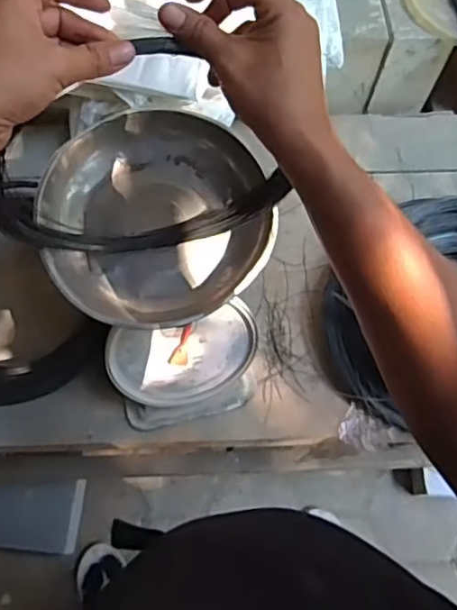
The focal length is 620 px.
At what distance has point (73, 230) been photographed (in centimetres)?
63.8

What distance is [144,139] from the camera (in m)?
0.692

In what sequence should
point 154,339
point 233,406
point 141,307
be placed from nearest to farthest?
1. point 141,307
2. point 154,339
3. point 233,406

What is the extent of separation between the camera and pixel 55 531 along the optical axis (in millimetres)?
1413

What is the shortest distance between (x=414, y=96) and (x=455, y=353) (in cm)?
80.5

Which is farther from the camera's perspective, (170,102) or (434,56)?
(434,56)

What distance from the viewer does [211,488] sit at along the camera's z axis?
153.0cm

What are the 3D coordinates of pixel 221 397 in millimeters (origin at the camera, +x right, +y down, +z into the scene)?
(-10, 118, 851)

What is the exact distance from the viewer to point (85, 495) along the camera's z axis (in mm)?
1469

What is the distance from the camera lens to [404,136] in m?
0.983

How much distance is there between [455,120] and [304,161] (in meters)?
0.726

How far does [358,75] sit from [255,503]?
3.256 feet

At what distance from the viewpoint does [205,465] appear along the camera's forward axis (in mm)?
1268

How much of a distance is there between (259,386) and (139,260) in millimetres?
294

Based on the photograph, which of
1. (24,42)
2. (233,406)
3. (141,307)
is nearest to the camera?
(24,42)

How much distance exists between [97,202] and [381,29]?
1.778ft

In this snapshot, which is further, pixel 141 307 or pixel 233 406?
pixel 233 406

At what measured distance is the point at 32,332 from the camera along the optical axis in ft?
3.015

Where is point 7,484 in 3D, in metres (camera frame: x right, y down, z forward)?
(-0.472, 0.372, 1.384)

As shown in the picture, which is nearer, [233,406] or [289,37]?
[289,37]

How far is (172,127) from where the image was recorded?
26.54 inches

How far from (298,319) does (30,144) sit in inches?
20.20

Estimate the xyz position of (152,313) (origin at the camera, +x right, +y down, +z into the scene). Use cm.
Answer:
(-7.7, 0.6, 63.4)
